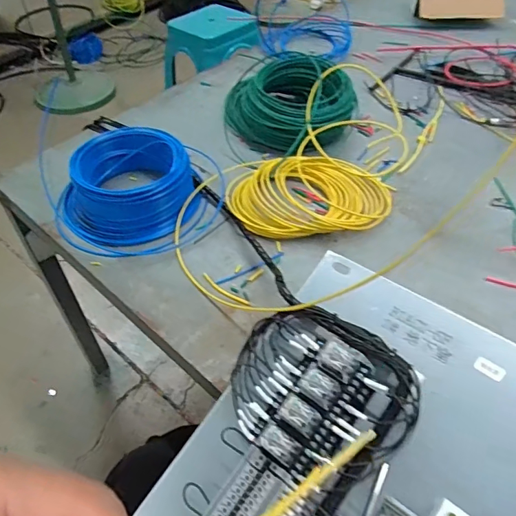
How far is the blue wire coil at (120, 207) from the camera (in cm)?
67.5
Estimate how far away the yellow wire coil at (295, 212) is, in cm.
65.2
